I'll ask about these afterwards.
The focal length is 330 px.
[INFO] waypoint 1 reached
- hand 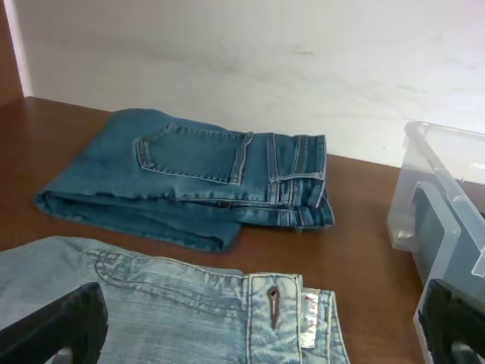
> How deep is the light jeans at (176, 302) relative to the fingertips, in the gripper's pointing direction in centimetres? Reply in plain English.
Moving straight along its axis, the tool tip reaches the level of the light jeans at (176, 302) after 11.4 cm.
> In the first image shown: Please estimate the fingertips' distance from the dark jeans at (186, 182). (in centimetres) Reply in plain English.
The gap between the jaw tips and the dark jeans at (186, 182) is about 30.8 cm.
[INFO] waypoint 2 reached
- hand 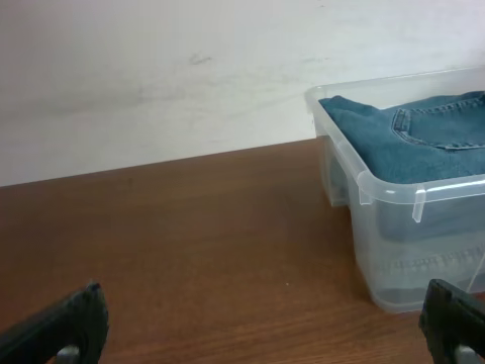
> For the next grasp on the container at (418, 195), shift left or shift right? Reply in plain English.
The container at (418, 195) lies to the gripper's right.
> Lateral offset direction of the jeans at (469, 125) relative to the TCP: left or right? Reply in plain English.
For alignment with the jeans at (469, 125), the direction of travel is right.
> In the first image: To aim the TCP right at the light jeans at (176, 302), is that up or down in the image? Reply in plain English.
To point straight at the light jeans at (176, 302), the robot's hand shifts in its camera picture down.
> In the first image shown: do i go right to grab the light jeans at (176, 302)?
No
